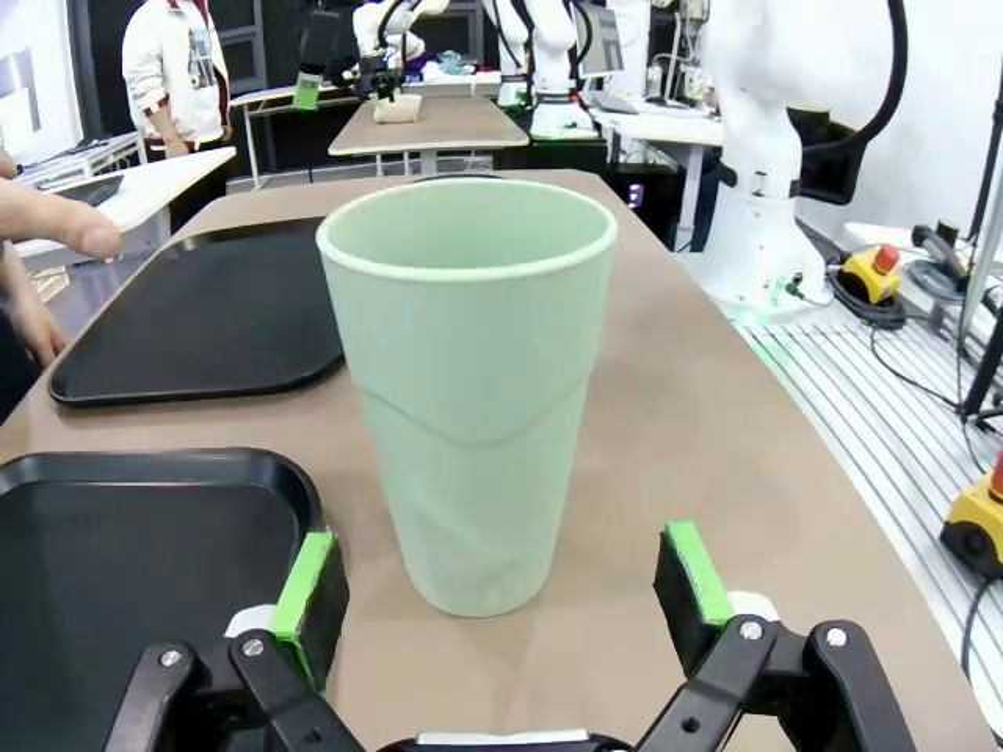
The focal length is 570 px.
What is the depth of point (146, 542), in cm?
24.1
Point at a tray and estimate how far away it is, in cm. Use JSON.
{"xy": [228, 314], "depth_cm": 44.2}
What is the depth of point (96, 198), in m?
0.86
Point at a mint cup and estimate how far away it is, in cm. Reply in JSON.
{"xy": [467, 282], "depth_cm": 12.4}
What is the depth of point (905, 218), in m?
2.36
